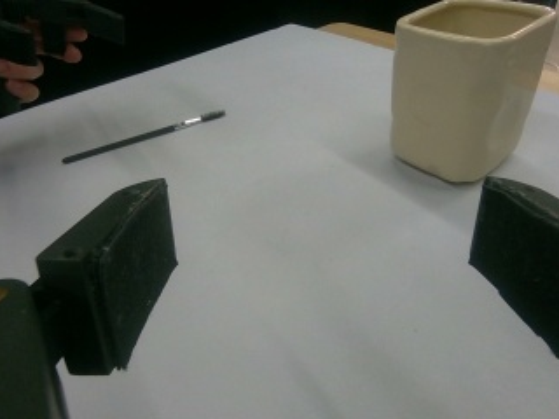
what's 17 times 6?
17 times 6 is 102.
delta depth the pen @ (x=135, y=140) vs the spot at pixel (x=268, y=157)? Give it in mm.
60 mm
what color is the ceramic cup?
The cup is a cream or beige color.
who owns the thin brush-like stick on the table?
Can't tell from the photo.
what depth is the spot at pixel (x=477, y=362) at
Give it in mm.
179 mm
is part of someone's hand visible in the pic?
Yes, at the upper left.
